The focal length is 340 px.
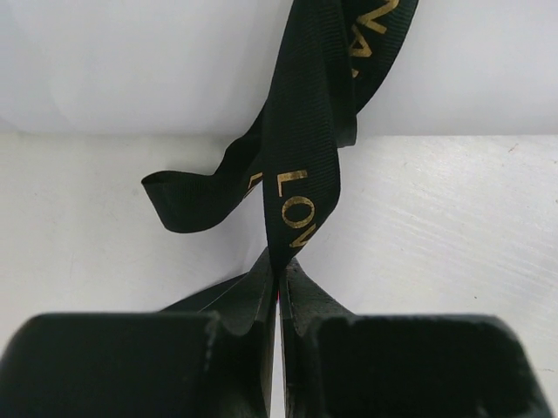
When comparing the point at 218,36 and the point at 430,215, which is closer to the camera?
the point at 218,36

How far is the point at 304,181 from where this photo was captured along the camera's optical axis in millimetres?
100

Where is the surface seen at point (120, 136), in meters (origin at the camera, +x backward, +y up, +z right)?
(-0.167, 0.050, -0.088)

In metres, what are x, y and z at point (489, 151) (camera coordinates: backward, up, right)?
(-0.150, 0.038, 0.088)

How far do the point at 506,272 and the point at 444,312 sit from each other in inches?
1.47

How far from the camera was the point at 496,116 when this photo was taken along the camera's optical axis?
0.14 metres

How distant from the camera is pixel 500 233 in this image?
165 mm

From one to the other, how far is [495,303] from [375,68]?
137mm

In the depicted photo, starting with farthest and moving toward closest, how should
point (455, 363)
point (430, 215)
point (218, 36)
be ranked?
point (430, 215) > point (218, 36) > point (455, 363)

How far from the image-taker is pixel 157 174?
6.75 inches

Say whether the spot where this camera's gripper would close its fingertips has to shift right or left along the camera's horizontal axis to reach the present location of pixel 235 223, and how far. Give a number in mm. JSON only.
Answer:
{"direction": "left", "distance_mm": 28}

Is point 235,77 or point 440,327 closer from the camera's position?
point 440,327

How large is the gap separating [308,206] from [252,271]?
2.7 cm

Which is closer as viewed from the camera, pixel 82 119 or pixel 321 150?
pixel 321 150

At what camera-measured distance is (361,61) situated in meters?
0.12

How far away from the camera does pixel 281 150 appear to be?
96 mm

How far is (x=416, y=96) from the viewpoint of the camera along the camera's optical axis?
0.14m

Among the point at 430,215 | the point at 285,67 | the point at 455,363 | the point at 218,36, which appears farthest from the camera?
the point at 430,215

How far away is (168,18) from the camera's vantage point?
0.14 meters

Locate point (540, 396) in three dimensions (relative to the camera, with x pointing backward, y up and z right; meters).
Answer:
(-0.029, -0.014, 0.021)

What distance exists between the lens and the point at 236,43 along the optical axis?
143 millimetres

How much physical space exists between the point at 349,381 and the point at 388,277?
0.16m

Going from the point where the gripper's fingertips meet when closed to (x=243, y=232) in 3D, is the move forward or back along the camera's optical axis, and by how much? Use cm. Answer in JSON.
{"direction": "forward", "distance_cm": 3.1}

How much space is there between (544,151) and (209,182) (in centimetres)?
15.2

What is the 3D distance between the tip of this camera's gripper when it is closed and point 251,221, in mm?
41

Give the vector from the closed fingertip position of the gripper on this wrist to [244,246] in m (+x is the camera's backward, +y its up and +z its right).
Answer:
(-0.034, 0.010, -0.024)

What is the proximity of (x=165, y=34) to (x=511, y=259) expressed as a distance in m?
0.20
